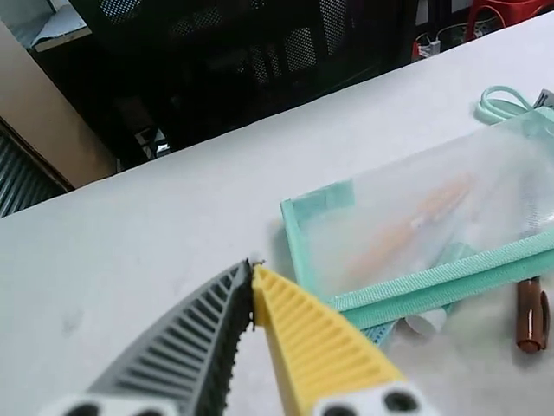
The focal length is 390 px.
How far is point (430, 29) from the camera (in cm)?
204.9
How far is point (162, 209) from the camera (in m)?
0.384
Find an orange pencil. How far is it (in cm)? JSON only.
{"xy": [415, 217], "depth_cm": 29.3}
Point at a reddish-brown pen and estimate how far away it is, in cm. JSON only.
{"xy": [531, 313], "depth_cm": 20.6}
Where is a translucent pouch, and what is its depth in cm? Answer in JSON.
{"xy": [434, 217], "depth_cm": 28.8}
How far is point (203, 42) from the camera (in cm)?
51.9
